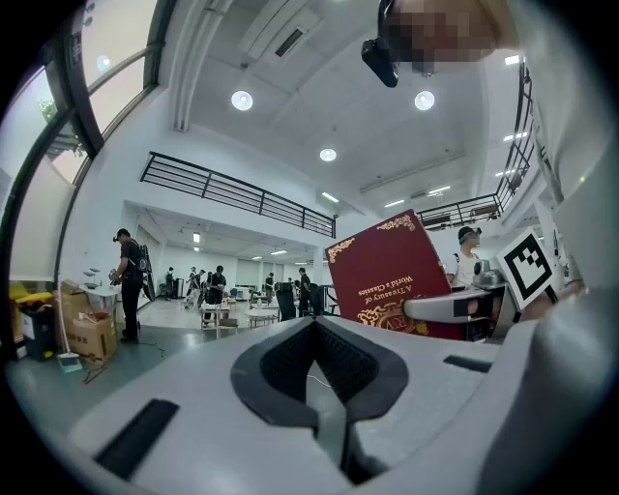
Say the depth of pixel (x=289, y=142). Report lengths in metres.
approximately 4.80 m

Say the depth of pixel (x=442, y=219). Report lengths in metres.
approximately 4.37 m

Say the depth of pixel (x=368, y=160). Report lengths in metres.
approximately 5.48 m

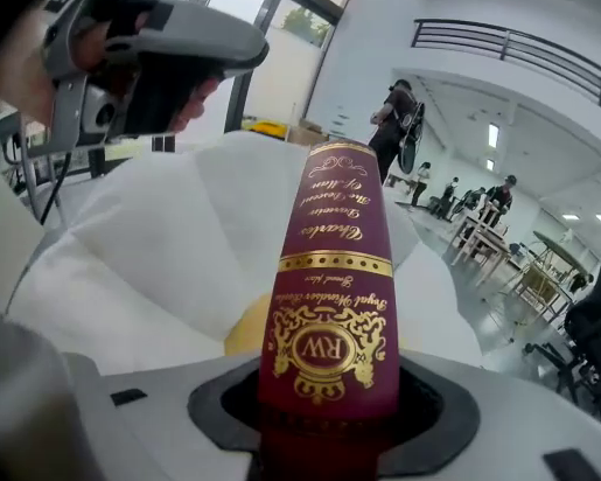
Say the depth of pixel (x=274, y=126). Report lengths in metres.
approximately 2.40 m

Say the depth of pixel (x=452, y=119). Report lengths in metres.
approximately 3.26 m

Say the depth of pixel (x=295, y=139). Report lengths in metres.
approximately 2.02 m

